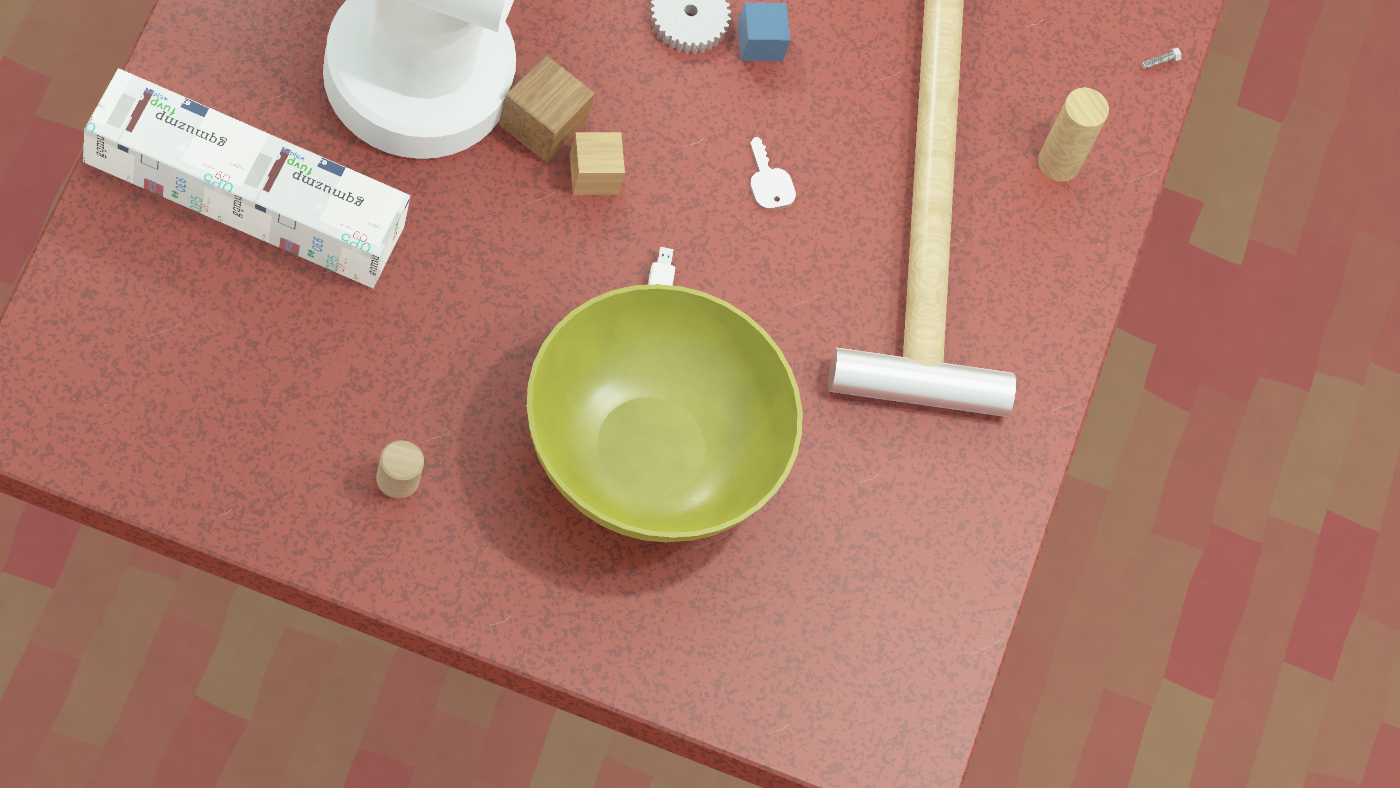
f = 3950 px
What is the depth value of the key @ (769, 182)? Use a full sentence.
By my estimate, the key @ (769, 182) is 2.44 metres from the camera.
Range to the hammer @ (929, 254)? Tell me briefly.
The hammer @ (929, 254) appears at a camera distance of 2.41 metres.
What's the depth to the cube @ (597, 163)? Use a full sentence.
Relative to the camera, the cube @ (597, 163) sits at a depth of 2.40 metres.
Is the spot at (400, 61) set back farther from the camera than the spot at (70, 146)?
No.
How far does the spot at (101, 260) lie from the point of view of this shot? Use a full sentence.
Along the camera's viewing axis, the spot at (101, 260) is 2.34 metres out.
How far does the camera sit from the spot at (575, 469)? Use a full sentence.
The spot at (575, 469) lies at roughly 2.32 metres from the camera.
What distance separates the spot at (446, 27) from the camera? Use a full sentence.
Looking through the camera, the spot at (446, 27) is about 2.31 metres away.
Tell me the distance between the hammer @ (929, 254) and the spot at (70, 146). Tell me briefly.
The hammer @ (929, 254) and the spot at (70, 146) are 1.09 metres apart.
